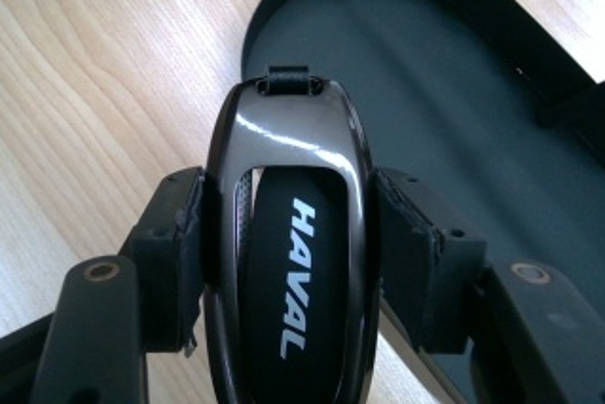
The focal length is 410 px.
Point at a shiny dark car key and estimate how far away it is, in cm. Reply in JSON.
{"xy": [291, 270], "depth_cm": 8.8}
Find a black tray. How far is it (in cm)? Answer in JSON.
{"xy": [401, 25], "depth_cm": 24.4}
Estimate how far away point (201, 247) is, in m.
0.090
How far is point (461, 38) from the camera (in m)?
0.242
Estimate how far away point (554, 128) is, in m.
0.231
